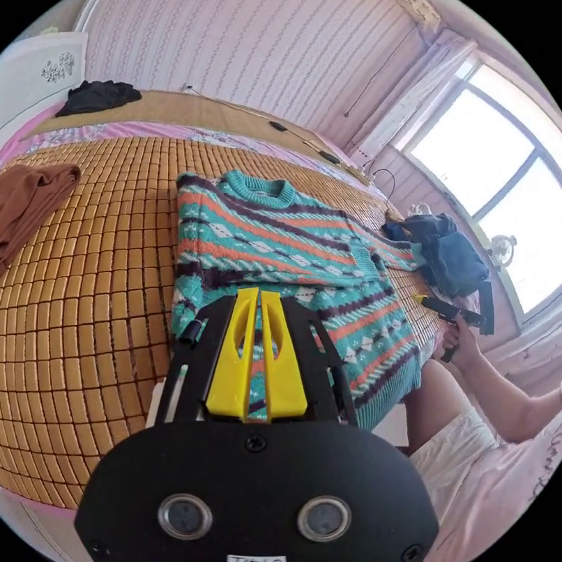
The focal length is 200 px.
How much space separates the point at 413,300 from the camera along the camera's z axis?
1.906 feet

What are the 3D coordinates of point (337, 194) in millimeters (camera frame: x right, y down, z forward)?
(228, -343, 732)

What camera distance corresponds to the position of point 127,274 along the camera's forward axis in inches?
8.47

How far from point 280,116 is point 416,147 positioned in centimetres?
133.8

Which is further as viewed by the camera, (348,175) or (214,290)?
(348,175)

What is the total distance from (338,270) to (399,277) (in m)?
0.349

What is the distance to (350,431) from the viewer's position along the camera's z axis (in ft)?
0.155

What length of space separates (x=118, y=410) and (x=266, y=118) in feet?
5.081

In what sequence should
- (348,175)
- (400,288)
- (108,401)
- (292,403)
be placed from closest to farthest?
(292,403)
(108,401)
(400,288)
(348,175)

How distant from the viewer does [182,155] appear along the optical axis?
1.362ft

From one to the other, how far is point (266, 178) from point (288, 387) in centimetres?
57.9

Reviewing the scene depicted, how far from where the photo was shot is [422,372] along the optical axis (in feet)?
1.489

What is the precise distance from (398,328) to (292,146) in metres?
0.936

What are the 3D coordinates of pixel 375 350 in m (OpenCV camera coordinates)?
(0.185, 0.132, 0.344)

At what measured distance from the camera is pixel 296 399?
0.062 m

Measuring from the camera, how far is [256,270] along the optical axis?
285 mm

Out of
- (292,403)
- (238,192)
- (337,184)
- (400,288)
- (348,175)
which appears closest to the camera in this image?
(292,403)

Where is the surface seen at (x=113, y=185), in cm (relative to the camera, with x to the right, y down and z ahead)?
(-32.2, -19.2, 26.9)

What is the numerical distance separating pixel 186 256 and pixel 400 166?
207.4 centimetres

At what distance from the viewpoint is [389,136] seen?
1.401m

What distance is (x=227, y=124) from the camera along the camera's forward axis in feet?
2.343

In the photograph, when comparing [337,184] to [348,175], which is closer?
[337,184]

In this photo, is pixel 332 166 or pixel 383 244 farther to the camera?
pixel 332 166
